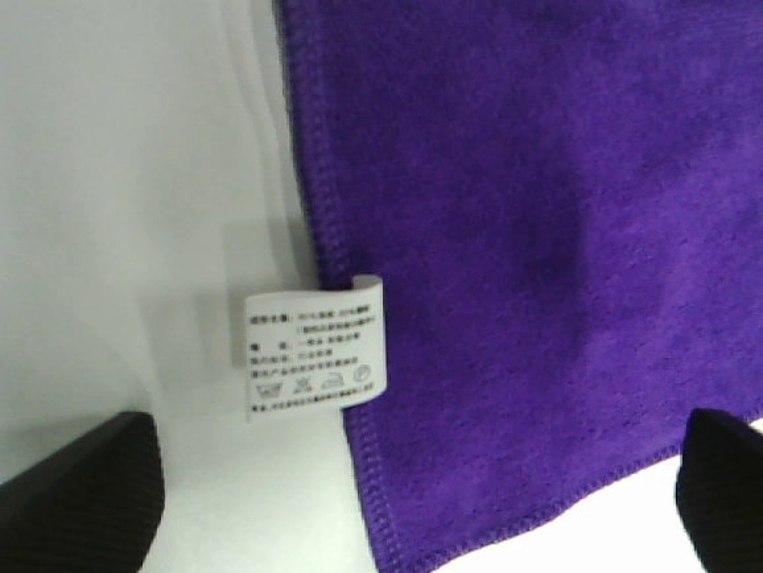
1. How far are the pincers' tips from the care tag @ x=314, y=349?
About 2.8 centimeters
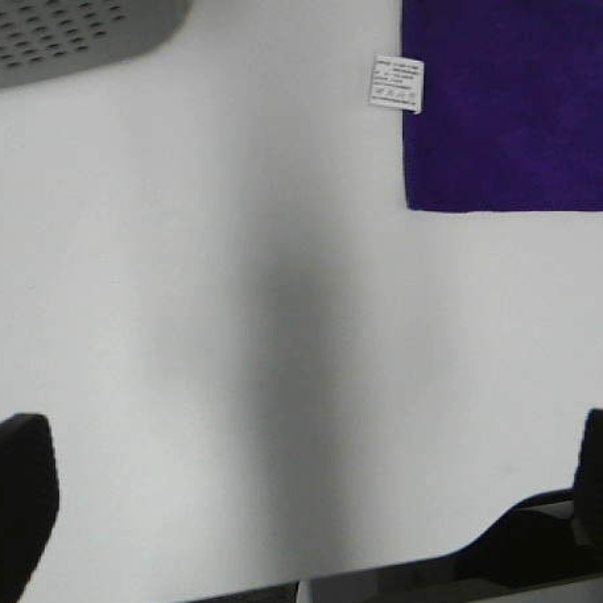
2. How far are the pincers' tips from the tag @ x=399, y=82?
About 27.4 centimeters
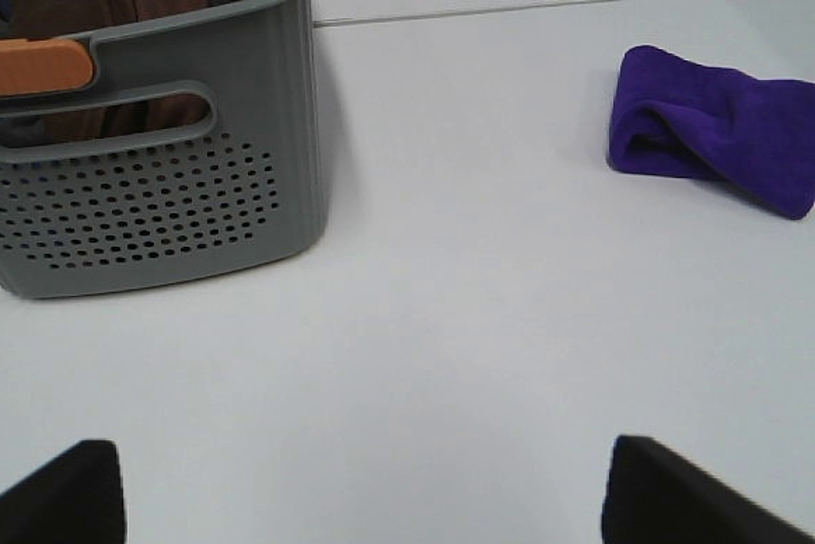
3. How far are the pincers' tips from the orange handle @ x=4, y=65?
About 29.3 centimeters
